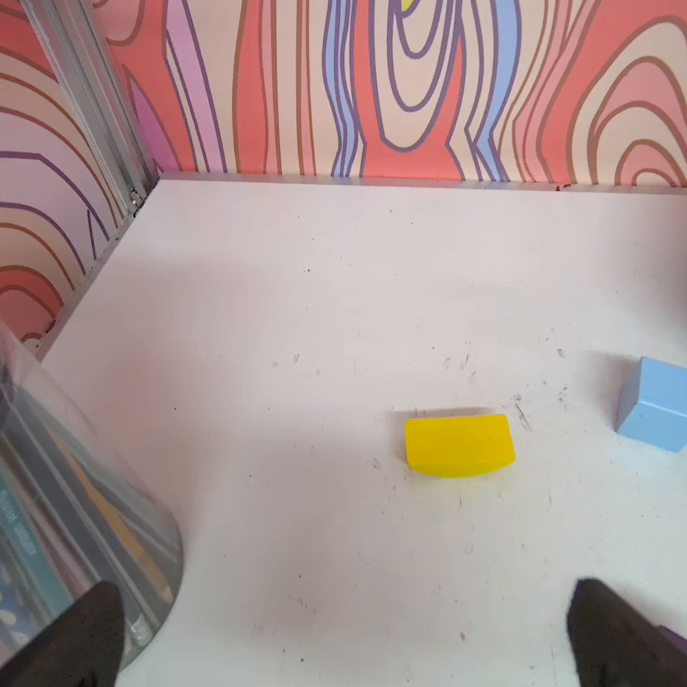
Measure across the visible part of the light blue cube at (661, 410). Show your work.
Physical span ≈ 3.9 cm
Endpoints: (652, 444), (675, 366)
Span in the image = sqrt((675 - 652)^2 + (444 - 366)^2) = 81 px
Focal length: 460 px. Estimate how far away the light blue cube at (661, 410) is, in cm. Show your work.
Depth = focal length * physical span / span in the image = 460 * 3.9 / 81 = 22.1 cm
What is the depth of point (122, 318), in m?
0.322
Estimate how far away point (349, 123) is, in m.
0.410
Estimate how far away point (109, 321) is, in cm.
32.2
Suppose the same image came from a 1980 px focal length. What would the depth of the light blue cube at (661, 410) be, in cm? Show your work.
Depth = focal length * physical span / span in the image = 1980 * 3.9 / 81 = 95.3 cm
